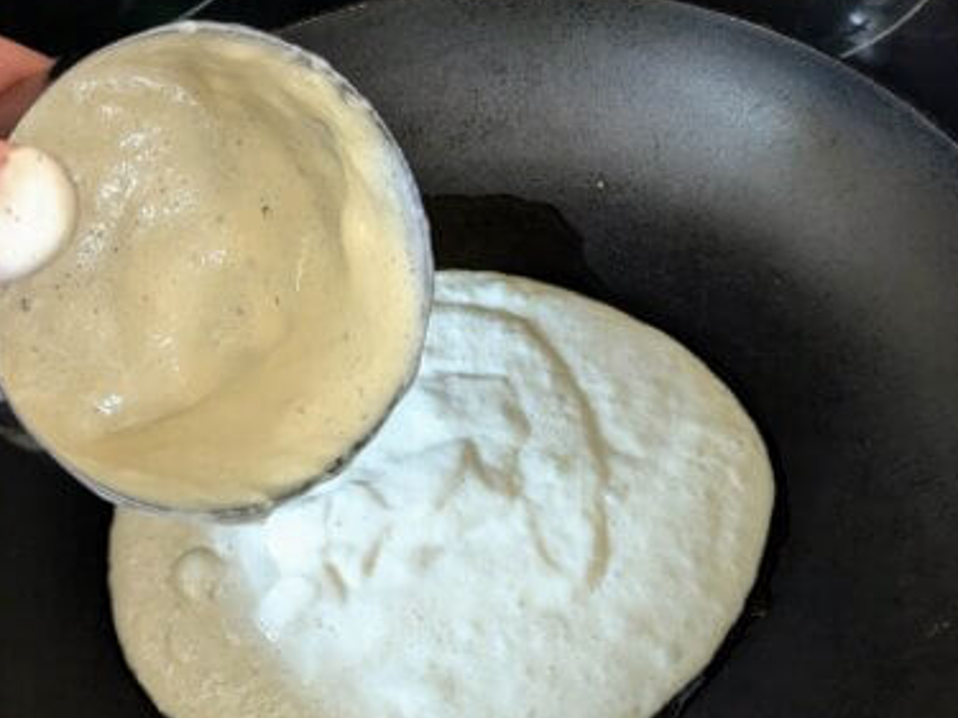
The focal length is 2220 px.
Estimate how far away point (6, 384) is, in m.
0.35
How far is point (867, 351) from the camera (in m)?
0.47
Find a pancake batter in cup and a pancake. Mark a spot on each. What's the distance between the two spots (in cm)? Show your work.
Pancake batter in cup: at (213, 274), depth: about 37.0 cm
Pancake: at (468, 565), depth: about 43.2 cm
Offset across the image: about 6.7 cm
Depth offset = 43.2 - 37.0 = 6.2 cm
Total distance = sqrt(offset across the image^2 + depth offset^2) = sqrt(6.7^2 + 6.2^2) = 9.1 cm
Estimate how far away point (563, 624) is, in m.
0.43
